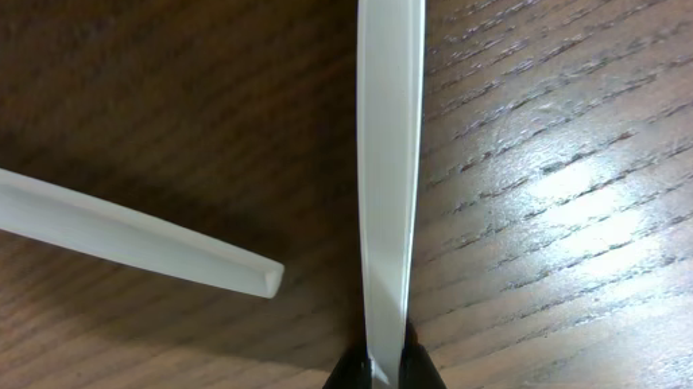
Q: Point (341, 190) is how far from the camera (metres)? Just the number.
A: 0.078
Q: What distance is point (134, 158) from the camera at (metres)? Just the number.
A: 0.078
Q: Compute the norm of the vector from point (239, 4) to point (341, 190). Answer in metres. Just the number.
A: 0.033
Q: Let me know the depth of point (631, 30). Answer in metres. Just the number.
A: 0.064
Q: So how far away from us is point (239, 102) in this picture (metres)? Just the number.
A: 0.072
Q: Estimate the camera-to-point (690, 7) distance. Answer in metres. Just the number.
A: 0.062
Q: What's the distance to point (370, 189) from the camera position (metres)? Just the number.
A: 0.077
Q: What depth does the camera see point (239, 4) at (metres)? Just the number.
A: 0.066
